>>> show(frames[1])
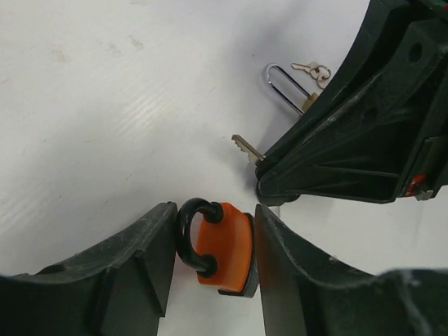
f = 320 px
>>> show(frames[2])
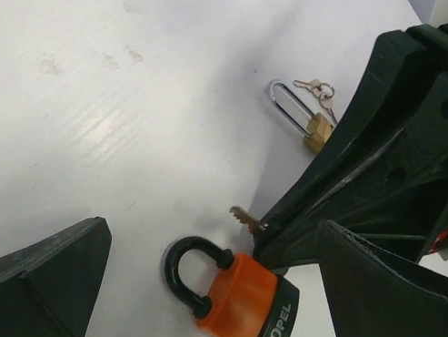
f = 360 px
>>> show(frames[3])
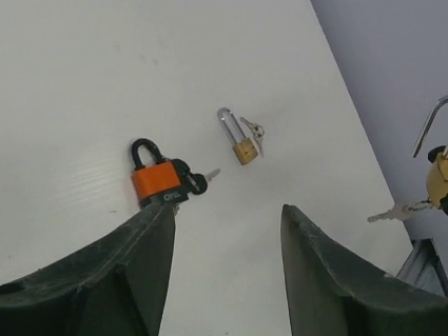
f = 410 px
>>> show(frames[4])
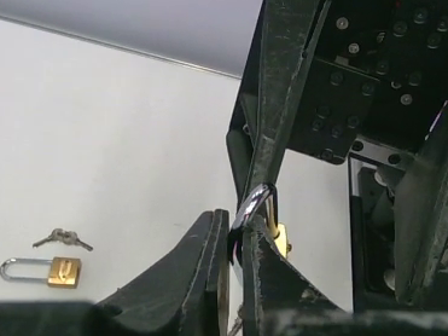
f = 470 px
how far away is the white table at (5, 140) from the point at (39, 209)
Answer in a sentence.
The actual distance between the point at (39, 209) and the white table at (5, 140) is close to 11.5 centimetres.
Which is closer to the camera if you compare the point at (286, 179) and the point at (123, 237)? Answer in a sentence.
Of the point at (286, 179) and the point at (123, 237), the camera is closer to the point at (123, 237).
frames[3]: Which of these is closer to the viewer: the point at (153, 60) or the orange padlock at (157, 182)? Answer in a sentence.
Of the point at (153, 60) and the orange padlock at (157, 182), the camera is closer to the orange padlock at (157, 182).
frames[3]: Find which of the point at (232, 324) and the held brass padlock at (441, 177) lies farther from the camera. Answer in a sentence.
Out of the point at (232, 324) and the held brass padlock at (441, 177), the one further from the camera is the point at (232, 324).
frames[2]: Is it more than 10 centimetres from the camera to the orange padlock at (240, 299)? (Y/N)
Y
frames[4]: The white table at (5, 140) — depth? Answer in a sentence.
The distance between the lens and the white table at (5, 140) is 58.8 centimetres.
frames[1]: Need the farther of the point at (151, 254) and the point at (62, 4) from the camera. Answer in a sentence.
Comparing the point at (62, 4) and the point at (151, 254), the more distant object is the point at (62, 4).
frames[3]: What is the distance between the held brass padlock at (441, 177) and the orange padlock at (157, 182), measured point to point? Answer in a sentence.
A straight line from the held brass padlock at (441, 177) to the orange padlock at (157, 182) would be 23.7 centimetres long.
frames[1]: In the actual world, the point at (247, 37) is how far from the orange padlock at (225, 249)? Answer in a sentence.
The point at (247, 37) and the orange padlock at (225, 249) sit about 17.1 centimetres from each other.
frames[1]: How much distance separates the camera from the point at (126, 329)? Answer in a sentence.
From the lens, the point at (126, 329) is about 7.4 centimetres away.
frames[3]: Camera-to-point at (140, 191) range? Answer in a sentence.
The point at (140, 191) appears at a camera distance of 38.2 centimetres.
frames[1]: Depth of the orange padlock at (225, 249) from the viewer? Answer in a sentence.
Seen from the camera, the orange padlock at (225, 249) lies at a depth of 16.2 centimetres.
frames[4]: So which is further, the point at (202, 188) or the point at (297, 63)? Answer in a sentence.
Between the point at (202, 188) and the point at (297, 63), the object deeper in the scene is the point at (202, 188).
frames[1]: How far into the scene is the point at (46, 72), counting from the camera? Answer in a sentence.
In camera coordinates, the point at (46, 72) has a depth of 16.6 centimetres.
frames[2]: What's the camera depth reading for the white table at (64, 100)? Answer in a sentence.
The white table at (64, 100) has a depth from the camera of 16.3 centimetres.
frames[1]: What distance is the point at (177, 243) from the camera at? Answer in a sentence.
The point at (177, 243) has a depth from the camera of 14.0 centimetres.
